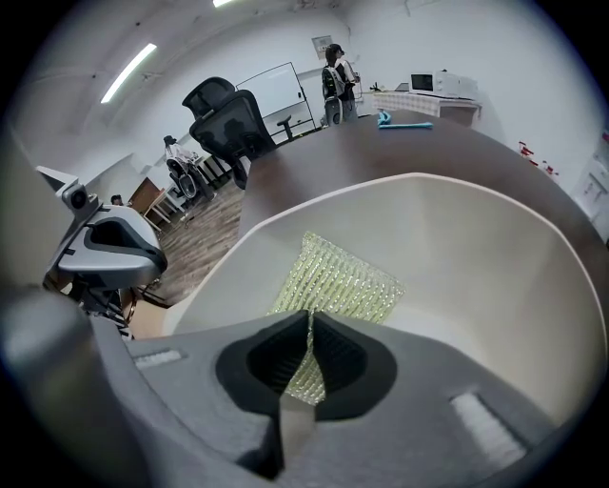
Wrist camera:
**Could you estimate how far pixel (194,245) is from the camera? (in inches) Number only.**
76.4

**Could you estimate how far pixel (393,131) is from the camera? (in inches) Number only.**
14.1

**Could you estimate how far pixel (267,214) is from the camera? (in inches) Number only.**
11.3

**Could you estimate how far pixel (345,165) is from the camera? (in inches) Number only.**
12.1

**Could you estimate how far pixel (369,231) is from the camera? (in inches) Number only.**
4.5

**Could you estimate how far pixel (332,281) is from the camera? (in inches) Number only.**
4.7

